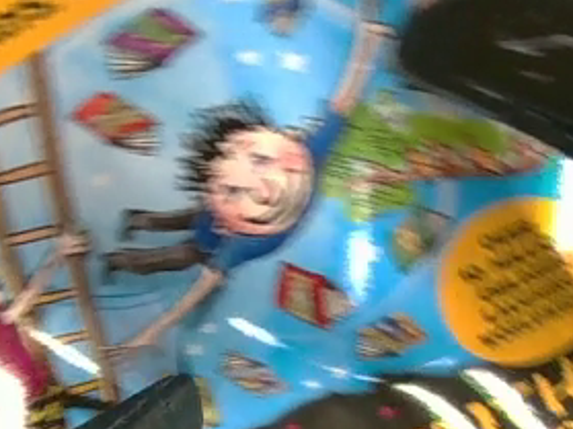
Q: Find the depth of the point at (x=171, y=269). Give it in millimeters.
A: 151 mm.
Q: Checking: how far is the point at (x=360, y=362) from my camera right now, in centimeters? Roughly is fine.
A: 16 cm.
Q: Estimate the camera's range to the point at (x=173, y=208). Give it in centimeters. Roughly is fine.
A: 15 cm.
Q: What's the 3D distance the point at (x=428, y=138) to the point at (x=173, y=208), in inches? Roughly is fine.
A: 2 in.
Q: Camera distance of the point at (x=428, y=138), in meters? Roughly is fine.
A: 0.14 m.
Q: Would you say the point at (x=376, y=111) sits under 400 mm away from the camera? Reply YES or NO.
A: YES.
